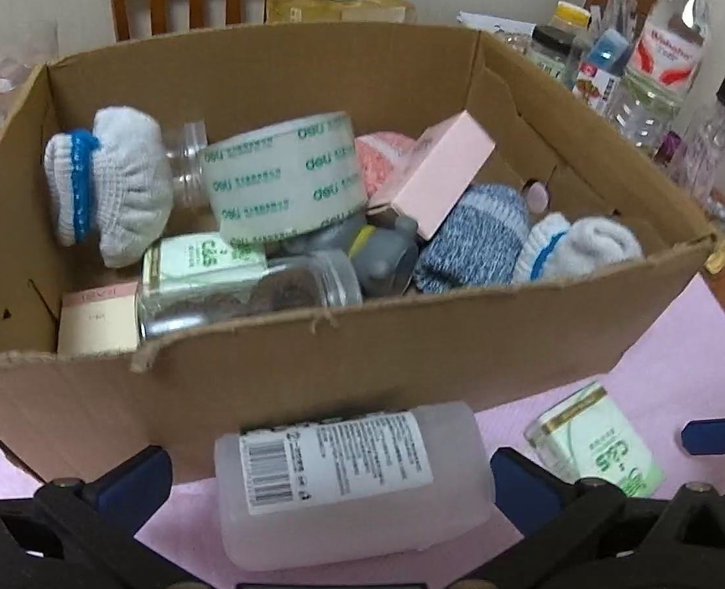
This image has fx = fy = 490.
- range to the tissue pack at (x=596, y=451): 0.192 m.
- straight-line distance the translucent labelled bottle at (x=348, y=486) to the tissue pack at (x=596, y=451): 0.127 m.
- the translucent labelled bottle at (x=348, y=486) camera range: 0.130 m.
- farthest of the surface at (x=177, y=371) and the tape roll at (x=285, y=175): The tape roll at (x=285, y=175).
